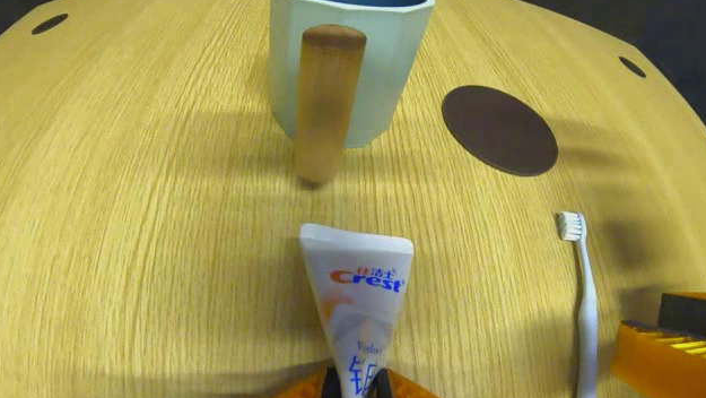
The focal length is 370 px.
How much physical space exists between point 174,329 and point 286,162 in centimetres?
12.9

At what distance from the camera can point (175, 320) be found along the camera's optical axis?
15.7 cm

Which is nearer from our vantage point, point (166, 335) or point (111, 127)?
point (166, 335)

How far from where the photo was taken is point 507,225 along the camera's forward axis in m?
0.217

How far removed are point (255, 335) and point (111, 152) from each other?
0.591 ft

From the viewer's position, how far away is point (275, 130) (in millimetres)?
237

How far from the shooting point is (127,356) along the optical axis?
0.463 ft

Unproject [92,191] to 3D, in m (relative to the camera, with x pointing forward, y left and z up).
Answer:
(0.195, 0.173, 0.011)

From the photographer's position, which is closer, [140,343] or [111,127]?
[140,343]

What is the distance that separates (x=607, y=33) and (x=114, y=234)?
2.846 feet

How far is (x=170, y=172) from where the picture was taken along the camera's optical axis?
0.210 meters

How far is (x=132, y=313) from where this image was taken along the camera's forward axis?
155mm

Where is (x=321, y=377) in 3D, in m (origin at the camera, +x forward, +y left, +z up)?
(0.133, 0.013, -0.084)

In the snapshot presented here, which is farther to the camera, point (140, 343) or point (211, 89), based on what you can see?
point (211, 89)

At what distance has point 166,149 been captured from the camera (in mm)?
221

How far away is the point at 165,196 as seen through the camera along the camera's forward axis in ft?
0.655

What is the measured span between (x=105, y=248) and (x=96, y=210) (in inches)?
1.29
